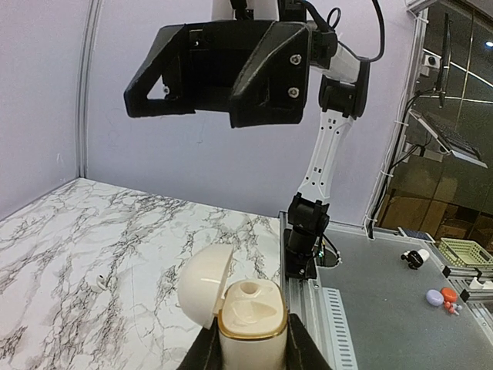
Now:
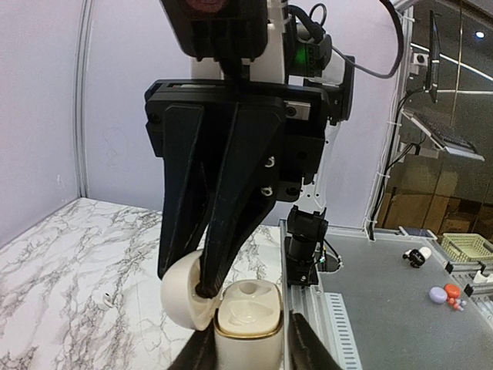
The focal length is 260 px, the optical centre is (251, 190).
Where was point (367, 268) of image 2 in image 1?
[365, 266]
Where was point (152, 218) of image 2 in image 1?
[151, 202]
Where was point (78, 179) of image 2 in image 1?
[77, 160]
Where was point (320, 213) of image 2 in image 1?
[323, 203]
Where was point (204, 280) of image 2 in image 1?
moved
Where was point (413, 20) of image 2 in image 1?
[427, 22]
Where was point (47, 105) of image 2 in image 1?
[51, 81]
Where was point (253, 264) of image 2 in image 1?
[252, 254]
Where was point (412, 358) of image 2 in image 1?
[407, 359]
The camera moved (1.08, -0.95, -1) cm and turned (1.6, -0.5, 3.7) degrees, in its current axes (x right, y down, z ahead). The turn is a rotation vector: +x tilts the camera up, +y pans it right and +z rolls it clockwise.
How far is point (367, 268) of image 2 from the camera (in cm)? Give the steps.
Same point in image 1: (365, 266)
Lens distortion: too large to triangulate
Depth ≈ 59.4 cm
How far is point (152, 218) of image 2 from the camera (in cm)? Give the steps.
Same point in image 1: (151, 202)
Lens distortion: too large to triangulate
Depth ≈ 73.0 cm
